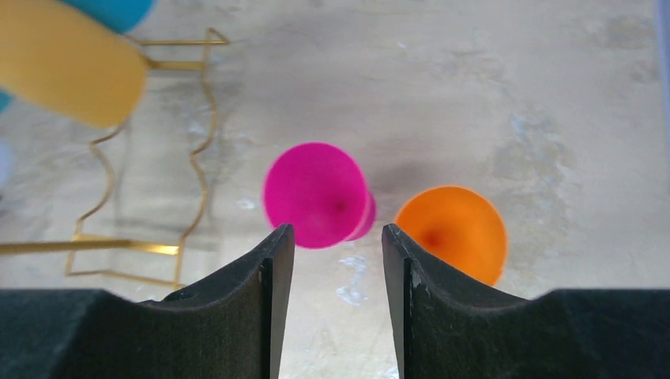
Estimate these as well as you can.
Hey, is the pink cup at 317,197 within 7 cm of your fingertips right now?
Nope
